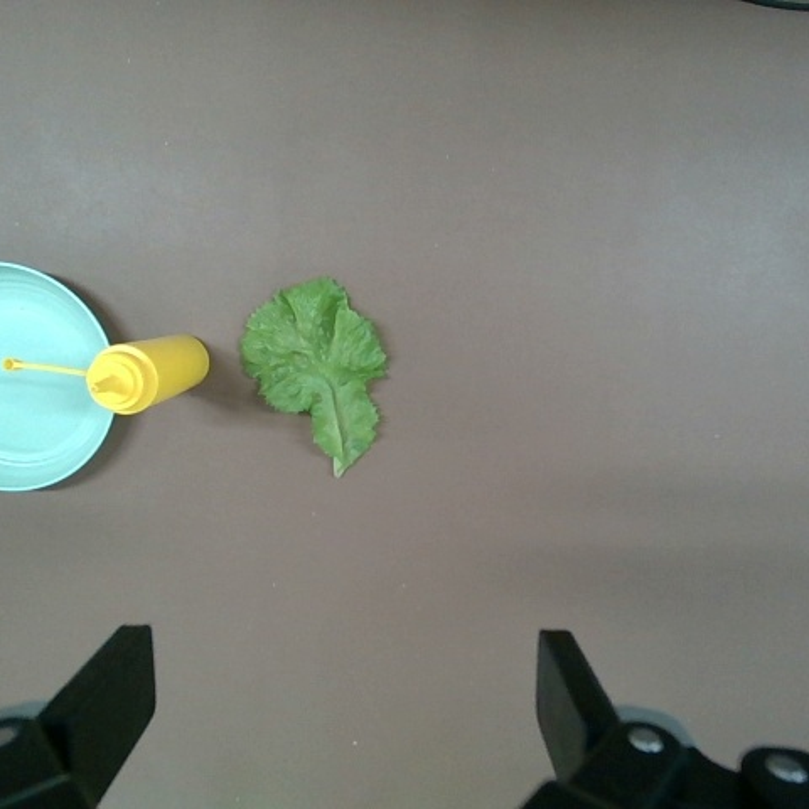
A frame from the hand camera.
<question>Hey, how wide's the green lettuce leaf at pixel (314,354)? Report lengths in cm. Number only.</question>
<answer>14.0</answer>
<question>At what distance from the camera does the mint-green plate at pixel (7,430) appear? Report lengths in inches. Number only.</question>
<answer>22.9</answer>
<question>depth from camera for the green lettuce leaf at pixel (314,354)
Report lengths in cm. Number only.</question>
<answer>56.4</answer>
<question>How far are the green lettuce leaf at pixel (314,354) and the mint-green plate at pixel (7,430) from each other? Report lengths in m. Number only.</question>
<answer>0.288</answer>
